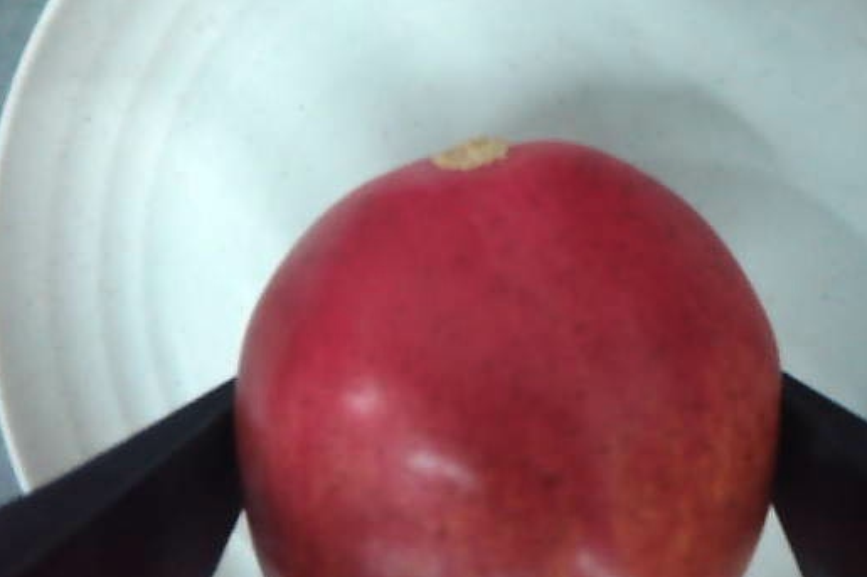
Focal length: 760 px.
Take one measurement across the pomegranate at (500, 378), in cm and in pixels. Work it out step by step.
True size ≈ 7.0 cm
Opposite edges: (239, 378), (778, 378)
Size in pixels = 778 - 239 = 539 px
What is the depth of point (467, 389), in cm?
8.1
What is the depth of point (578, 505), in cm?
7.9
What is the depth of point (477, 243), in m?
0.09
